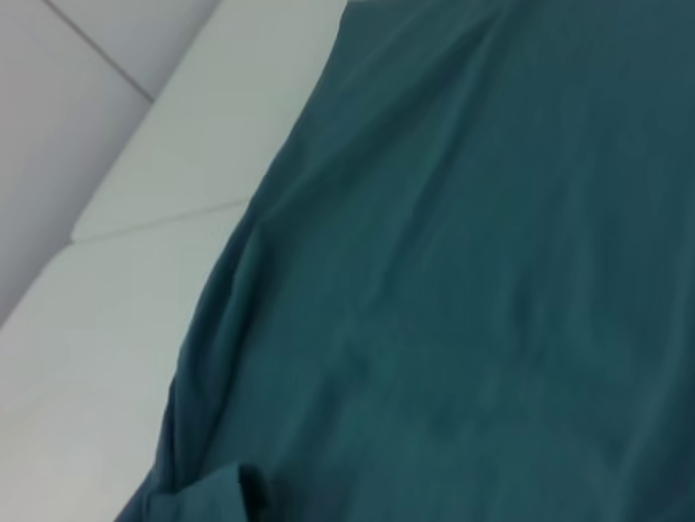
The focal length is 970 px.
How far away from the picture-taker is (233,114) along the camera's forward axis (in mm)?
790

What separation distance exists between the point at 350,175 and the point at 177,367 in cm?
15.0

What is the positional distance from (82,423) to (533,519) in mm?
370

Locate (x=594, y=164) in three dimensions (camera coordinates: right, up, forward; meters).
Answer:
(0.104, 0.041, 0.416)

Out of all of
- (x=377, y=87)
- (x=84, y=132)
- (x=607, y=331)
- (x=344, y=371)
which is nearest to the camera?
(x=607, y=331)

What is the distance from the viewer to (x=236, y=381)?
1.707 feet

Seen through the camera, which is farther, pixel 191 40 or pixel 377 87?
pixel 191 40

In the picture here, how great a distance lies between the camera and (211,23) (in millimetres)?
1017

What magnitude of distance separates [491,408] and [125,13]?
2.399 ft

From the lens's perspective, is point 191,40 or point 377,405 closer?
point 377,405

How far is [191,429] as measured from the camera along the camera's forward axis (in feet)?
1.66

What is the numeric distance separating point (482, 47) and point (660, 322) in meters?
0.24

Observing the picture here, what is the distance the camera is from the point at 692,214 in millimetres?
360

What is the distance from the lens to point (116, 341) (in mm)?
661

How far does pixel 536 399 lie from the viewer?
1.174ft

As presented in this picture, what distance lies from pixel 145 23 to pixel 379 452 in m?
0.70

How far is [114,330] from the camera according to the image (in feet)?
2.22

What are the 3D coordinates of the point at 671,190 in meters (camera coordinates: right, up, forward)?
(0.123, 0.027, 0.375)

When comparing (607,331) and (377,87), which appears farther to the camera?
(377,87)

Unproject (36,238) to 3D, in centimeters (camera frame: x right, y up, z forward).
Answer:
(-29.3, 2.1, 91.0)

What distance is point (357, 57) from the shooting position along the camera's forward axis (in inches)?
26.40

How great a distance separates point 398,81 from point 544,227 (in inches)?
7.89

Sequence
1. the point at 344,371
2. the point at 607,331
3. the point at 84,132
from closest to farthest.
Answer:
the point at 607,331
the point at 344,371
the point at 84,132
